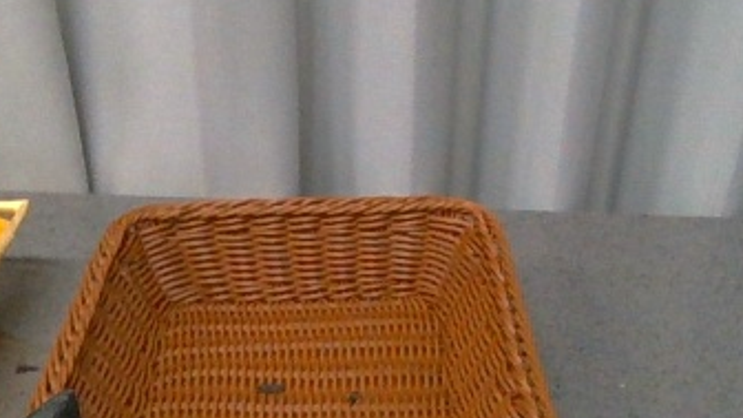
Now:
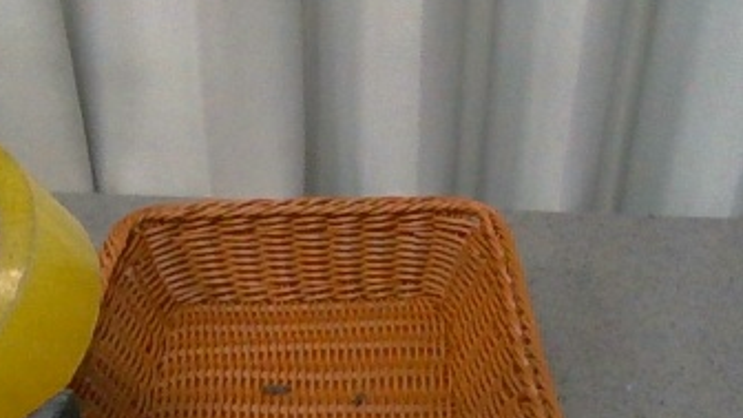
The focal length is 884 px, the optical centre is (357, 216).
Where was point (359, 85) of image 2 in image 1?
[353, 86]
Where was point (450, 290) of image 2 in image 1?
[443, 289]
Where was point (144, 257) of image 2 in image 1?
[139, 257]
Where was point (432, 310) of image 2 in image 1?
[426, 309]
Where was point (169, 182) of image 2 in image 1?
[164, 183]
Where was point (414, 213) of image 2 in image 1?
[408, 213]
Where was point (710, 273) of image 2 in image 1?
[703, 271]
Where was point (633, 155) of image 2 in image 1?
[626, 155]
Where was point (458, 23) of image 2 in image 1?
[452, 24]
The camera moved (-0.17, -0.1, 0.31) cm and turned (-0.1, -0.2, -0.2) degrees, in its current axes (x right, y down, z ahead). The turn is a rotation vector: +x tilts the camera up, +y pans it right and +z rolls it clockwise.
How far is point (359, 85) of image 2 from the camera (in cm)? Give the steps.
Match in image 1: (353, 86)
Lens distortion: small
With the camera's turn undone = (353, 86) rotated by (0.1, 0.2, 0.2) degrees = (357, 84)
Shift in x = 357 - 359 = -2 px, too small to triangulate
Depth by eye ≈ 67.3 cm
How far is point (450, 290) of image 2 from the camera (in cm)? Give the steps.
Match in image 1: (443, 289)
Lens distortion: small
With the camera's turn undone = (443, 289) rotated by (0.1, 0.2, 0.2) degrees = (446, 288)
Shift in x = 446 - 450 = -4 px, too small to triangulate
Depth by eye ≈ 55.9 cm
